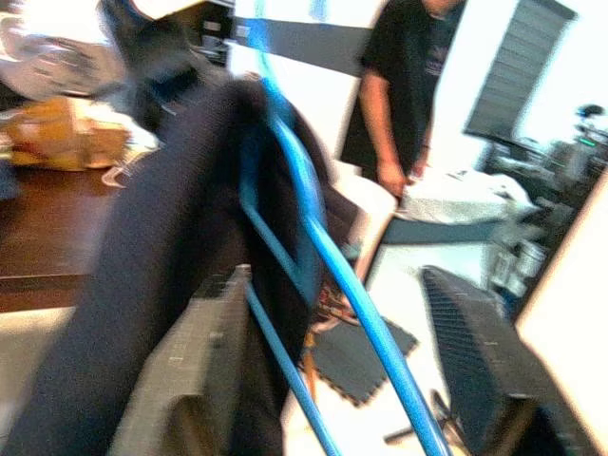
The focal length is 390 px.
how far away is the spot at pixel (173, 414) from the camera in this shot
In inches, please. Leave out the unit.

2.5

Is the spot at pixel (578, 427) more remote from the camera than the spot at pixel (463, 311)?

no

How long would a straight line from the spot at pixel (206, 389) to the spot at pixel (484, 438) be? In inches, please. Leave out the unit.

2.0

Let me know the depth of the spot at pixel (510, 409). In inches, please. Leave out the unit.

2.5

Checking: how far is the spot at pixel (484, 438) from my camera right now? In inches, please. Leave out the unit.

2.7

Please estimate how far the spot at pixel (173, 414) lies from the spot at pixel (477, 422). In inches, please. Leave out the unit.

2.2

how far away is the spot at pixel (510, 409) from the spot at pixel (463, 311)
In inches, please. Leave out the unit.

0.9

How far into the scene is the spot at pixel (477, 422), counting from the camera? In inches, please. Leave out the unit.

2.8

